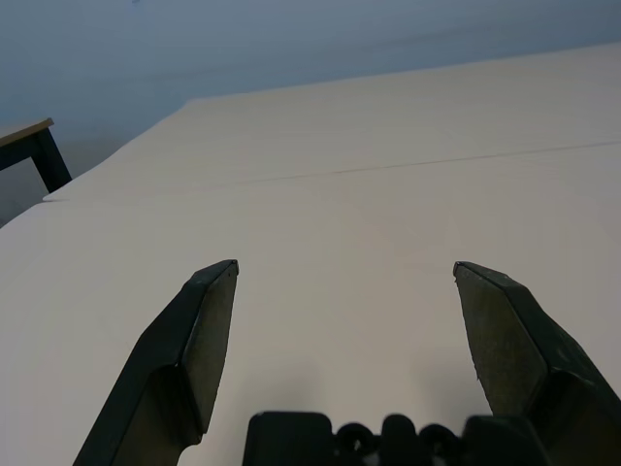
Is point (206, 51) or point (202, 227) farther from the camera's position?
point (206, 51)

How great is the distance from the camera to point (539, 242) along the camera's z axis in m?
0.265

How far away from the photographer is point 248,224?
0.347 meters

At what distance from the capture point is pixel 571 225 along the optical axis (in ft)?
0.907

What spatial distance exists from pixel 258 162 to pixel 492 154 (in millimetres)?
271

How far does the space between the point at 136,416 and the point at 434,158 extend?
406 mm

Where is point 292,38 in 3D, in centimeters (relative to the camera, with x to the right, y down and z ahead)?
(-4.3, -45.2, 87.8)

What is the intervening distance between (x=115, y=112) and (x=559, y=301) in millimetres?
1160

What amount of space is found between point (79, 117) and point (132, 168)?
73.7 cm

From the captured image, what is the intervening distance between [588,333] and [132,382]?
8.47 inches

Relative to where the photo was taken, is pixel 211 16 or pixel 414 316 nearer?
pixel 414 316

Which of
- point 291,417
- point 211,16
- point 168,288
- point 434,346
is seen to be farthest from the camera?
point 211,16

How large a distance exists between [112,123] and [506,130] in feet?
3.409

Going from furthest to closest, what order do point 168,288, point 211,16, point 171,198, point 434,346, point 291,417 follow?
point 211,16 > point 171,198 > point 168,288 > point 434,346 > point 291,417

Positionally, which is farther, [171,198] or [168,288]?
[171,198]

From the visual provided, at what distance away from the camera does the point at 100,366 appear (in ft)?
0.730

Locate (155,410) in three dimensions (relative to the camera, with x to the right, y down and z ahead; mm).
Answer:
(-29, 32, 71)

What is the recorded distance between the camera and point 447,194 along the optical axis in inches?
13.53

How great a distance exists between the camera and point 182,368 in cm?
7.4

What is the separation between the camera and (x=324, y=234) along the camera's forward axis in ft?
1.028

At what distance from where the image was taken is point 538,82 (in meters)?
0.645

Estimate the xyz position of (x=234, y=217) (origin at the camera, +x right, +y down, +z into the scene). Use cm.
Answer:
(-7.2, -1.6, 36.3)

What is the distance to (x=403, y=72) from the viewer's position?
2.925 feet
